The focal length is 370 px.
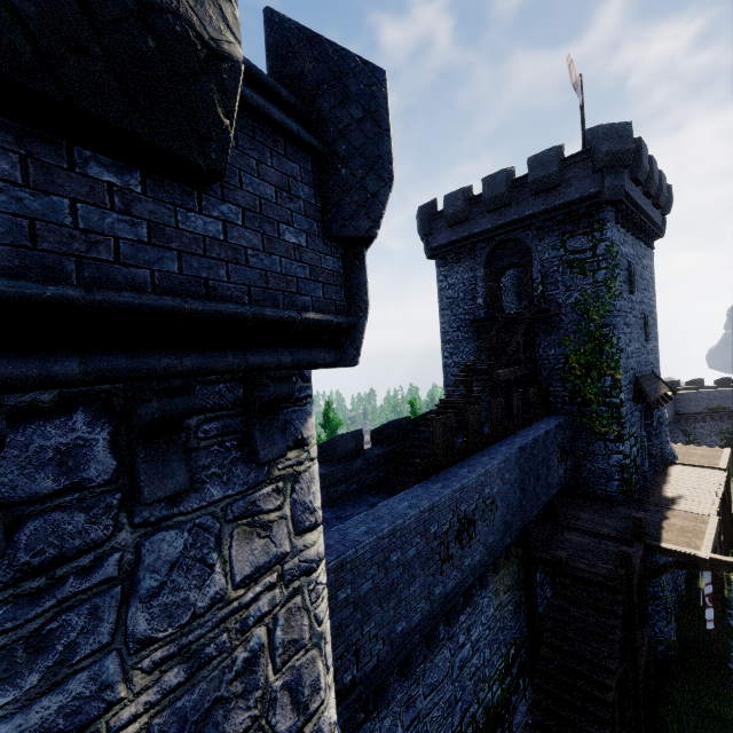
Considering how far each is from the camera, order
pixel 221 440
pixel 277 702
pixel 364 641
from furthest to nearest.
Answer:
pixel 364 641
pixel 277 702
pixel 221 440

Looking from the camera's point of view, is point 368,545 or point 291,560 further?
point 368,545

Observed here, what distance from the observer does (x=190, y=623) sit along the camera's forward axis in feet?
9.35

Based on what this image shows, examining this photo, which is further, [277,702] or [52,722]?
[277,702]

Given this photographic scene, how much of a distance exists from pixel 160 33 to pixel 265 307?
65.9 inches

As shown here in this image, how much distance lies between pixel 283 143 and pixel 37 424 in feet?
9.40

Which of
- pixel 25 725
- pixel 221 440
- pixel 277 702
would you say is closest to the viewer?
pixel 25 725

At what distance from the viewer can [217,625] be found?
3.04m

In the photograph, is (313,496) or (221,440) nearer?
(221,440)

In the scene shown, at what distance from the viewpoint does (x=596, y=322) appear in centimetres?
1741

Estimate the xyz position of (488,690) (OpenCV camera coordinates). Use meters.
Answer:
(3.86, 10.24, 11.59)

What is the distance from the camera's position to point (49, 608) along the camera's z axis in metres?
2.14

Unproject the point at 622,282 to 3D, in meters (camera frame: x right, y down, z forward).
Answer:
(12.42, -4.08, 17.78)

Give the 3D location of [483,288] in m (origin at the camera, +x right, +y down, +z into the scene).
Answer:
(6.86, -4.59, 21.42)

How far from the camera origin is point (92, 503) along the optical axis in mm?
2346

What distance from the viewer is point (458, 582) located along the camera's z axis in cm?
953

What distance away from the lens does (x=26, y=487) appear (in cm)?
208

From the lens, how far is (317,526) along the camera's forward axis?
4234 millimetres

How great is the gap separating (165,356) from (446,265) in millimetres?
22692

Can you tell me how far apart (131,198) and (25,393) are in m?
1.28

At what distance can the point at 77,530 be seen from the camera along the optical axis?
2.27 m

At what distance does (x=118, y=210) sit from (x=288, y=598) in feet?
12.1

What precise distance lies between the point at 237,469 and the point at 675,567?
16705mm
